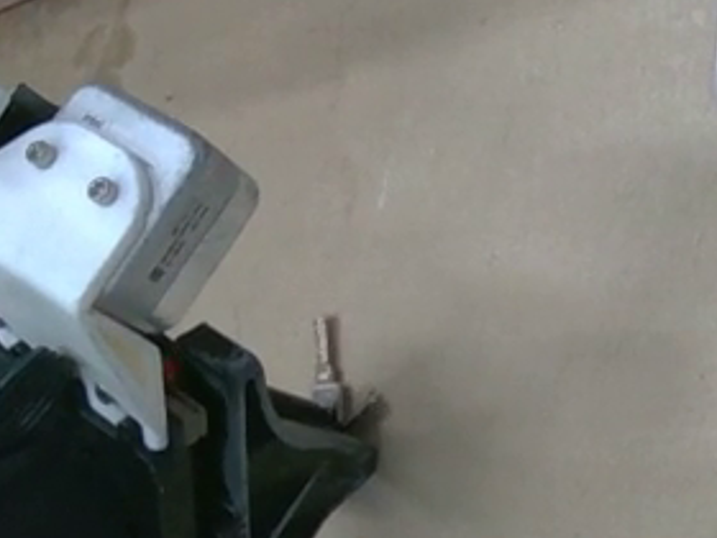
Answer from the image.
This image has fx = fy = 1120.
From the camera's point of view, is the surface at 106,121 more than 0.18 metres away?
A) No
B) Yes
B
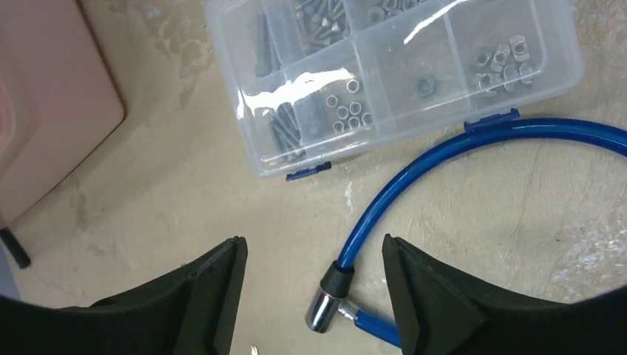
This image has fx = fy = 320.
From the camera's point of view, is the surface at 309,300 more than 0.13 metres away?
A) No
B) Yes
B
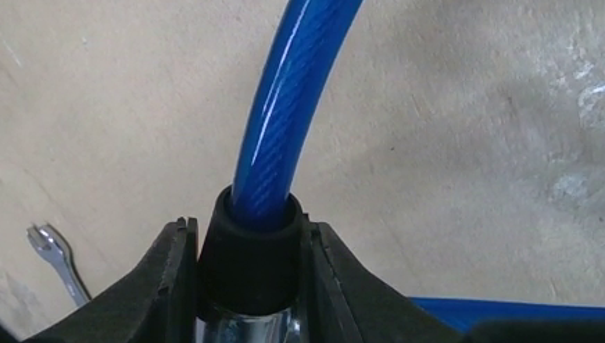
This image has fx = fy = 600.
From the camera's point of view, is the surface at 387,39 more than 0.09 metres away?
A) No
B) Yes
B
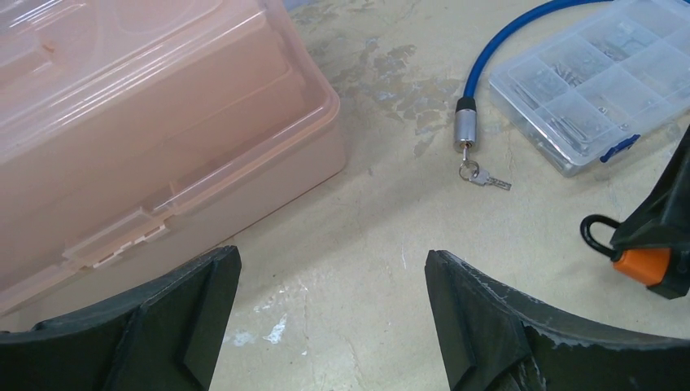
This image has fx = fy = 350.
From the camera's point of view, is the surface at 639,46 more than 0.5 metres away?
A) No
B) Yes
A
